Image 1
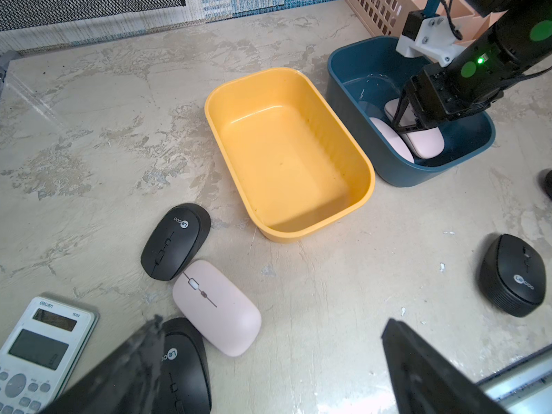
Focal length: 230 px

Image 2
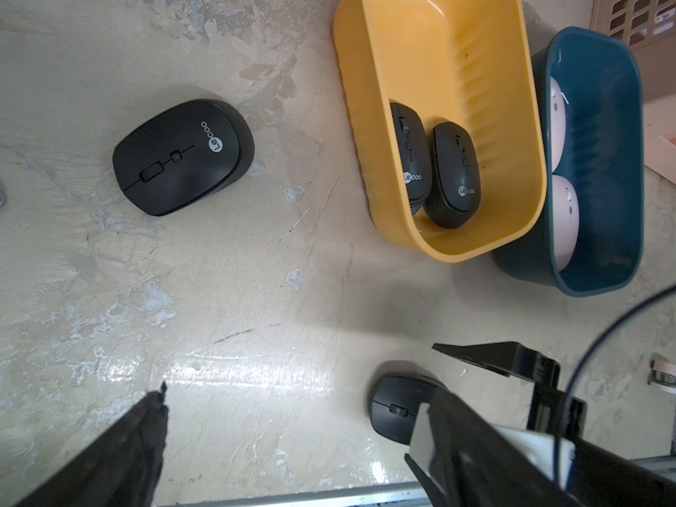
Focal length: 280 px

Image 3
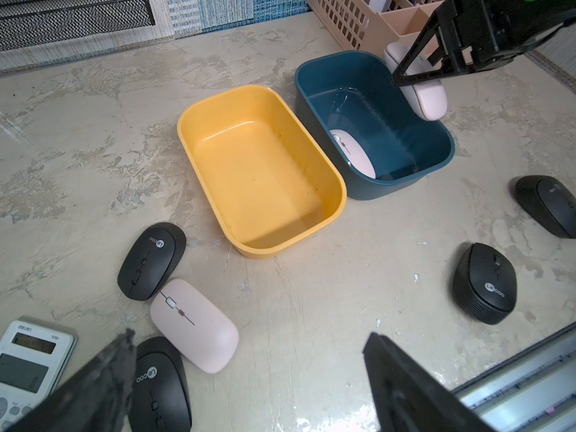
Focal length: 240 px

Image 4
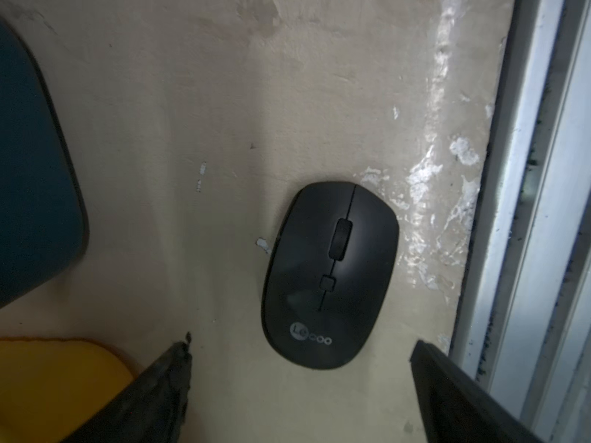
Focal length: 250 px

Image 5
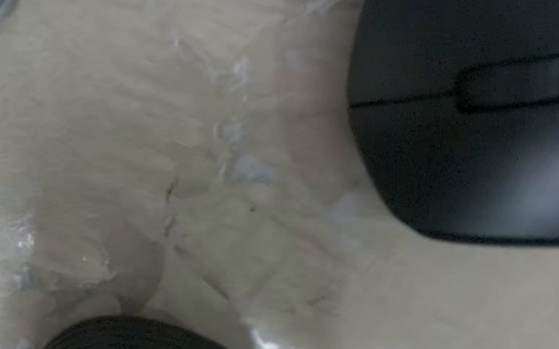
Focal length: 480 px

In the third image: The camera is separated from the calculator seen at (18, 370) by 22 cm.
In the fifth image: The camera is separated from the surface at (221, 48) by 10 cm.
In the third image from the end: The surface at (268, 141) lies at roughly 40 cm from the camera.
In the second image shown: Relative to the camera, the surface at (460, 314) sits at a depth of 33 cm.
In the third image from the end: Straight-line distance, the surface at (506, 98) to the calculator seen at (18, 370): 84 cm.
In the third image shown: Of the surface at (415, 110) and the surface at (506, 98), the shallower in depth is the surface at (415, 110).
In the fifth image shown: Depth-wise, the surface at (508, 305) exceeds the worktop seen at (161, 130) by 2 cm.
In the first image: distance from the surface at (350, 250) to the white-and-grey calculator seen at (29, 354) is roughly 37 cm
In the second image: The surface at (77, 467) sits 6 cm from the camera.
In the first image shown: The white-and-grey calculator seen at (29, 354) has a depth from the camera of 25 cm.
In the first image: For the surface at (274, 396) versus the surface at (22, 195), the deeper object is the surface at (22, 195).
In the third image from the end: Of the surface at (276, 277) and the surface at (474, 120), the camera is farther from the surface at (474, 120).
